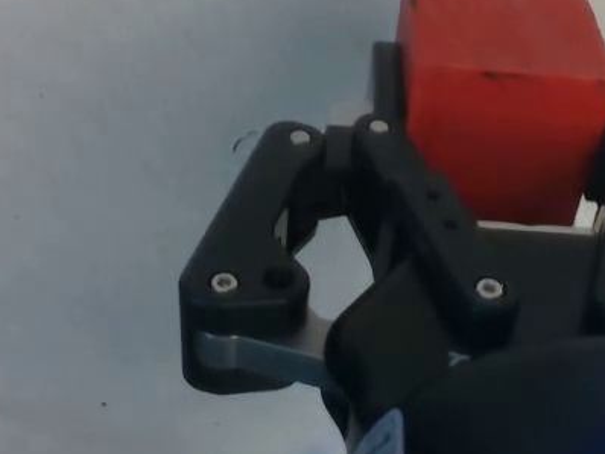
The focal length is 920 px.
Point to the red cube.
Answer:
(503,94)

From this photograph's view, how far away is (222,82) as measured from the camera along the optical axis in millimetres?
386

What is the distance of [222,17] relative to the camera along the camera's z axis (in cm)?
36.5

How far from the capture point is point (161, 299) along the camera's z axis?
47.9 cm

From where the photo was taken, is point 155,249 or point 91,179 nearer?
point 91,179

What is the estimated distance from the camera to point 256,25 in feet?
1.200

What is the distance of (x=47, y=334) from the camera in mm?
503

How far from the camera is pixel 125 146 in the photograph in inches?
16.26

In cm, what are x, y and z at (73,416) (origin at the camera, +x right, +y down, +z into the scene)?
(-13.2, 11.0, 55.2)

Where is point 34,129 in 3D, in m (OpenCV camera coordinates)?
(-0.114, -0.042, 0.410)

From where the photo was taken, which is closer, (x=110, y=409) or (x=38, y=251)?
(x=38, y=251)

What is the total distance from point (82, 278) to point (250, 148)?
12.3 cm

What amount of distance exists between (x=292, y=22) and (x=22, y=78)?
11.6 cm

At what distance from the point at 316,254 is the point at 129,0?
5.94 inches

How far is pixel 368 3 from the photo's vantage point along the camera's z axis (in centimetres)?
35.6

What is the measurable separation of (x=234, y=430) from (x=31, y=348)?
0.125 meters

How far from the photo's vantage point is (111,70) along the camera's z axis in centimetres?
38.6

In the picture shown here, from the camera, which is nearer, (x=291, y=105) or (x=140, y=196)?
(x=291, y=105)
